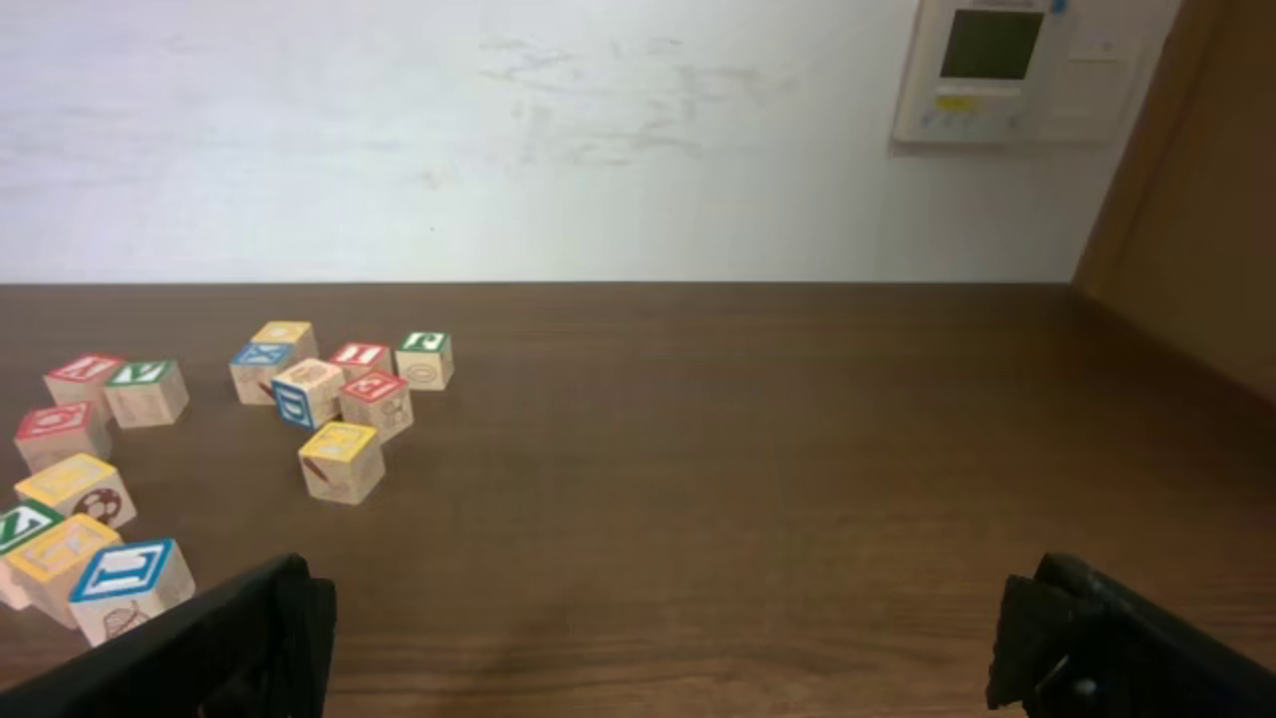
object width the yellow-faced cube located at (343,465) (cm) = 4.1
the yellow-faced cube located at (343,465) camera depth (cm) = 33.8
